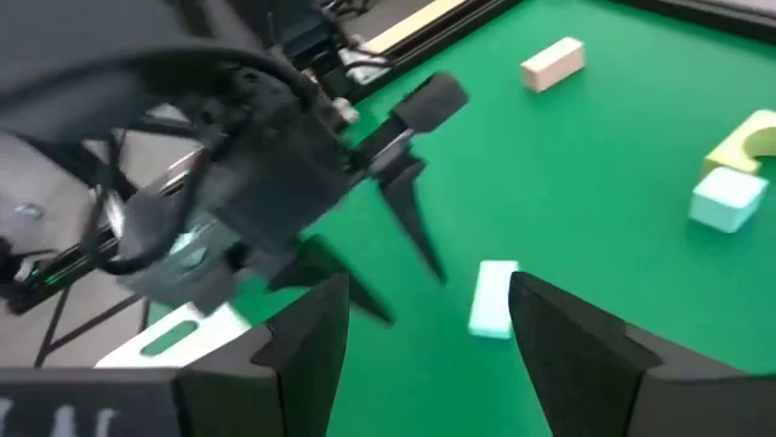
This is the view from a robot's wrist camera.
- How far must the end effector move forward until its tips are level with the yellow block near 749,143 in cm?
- 19.3cm
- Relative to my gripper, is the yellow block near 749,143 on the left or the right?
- Right
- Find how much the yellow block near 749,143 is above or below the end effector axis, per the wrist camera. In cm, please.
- 0.8cm up
